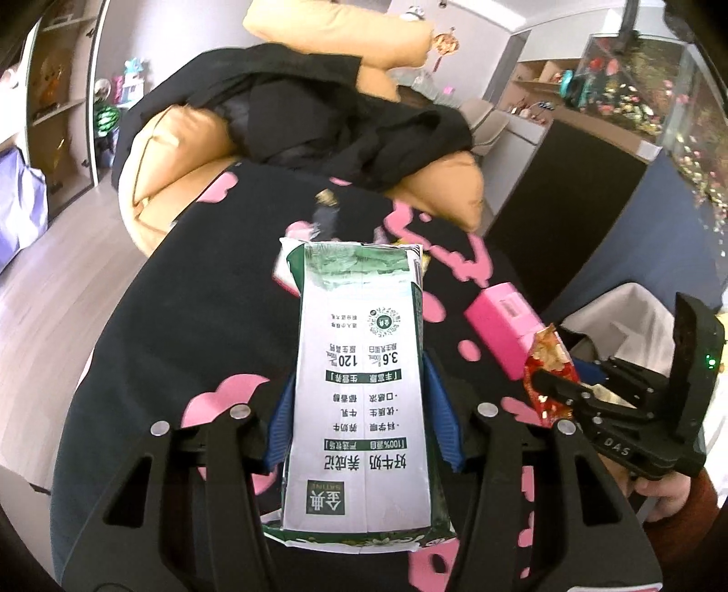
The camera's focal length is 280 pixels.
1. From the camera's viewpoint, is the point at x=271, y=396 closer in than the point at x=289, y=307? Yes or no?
Yes
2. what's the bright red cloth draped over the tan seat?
the cloth draped over the tan seat is black, not red, and it looks like a piece of clothing.
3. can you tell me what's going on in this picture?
a gripper is holding a white and green carton with chinese writing over a covered table in a home, with a second gripper off to the right by a shiny snack-like packet.
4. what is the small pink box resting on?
on the table with the patterned cover
